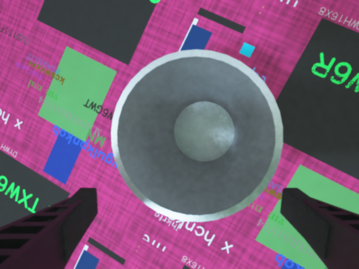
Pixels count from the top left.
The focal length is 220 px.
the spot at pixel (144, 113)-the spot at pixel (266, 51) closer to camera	spot at pixel (144, 113)
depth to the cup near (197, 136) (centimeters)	17
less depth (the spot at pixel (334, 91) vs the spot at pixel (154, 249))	spot at pixel (334, 91)
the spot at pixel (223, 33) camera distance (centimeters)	17
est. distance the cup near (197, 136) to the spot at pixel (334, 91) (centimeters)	10
